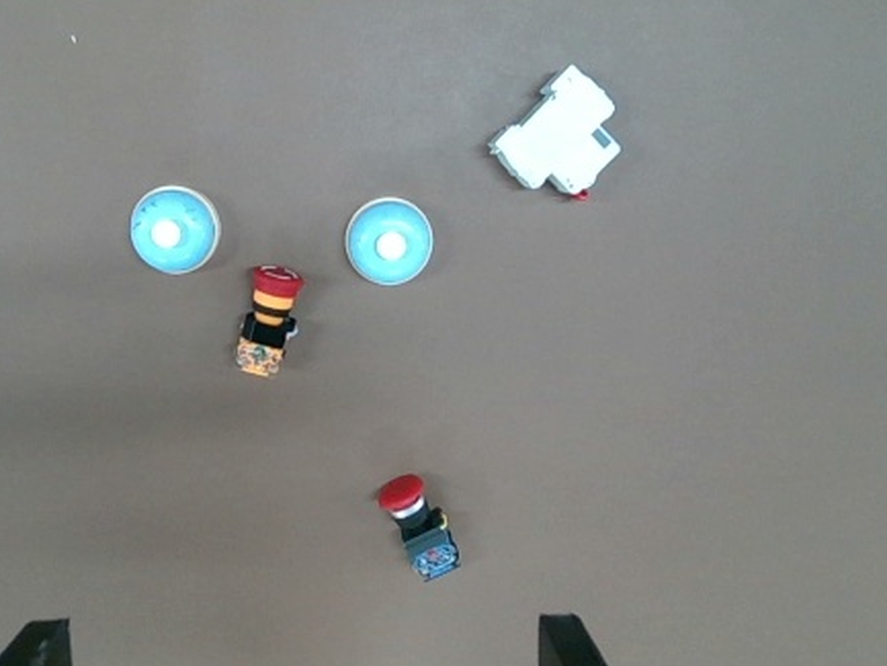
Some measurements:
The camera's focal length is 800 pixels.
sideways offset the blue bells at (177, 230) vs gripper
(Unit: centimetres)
left 11.0
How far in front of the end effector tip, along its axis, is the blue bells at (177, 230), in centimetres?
40.1
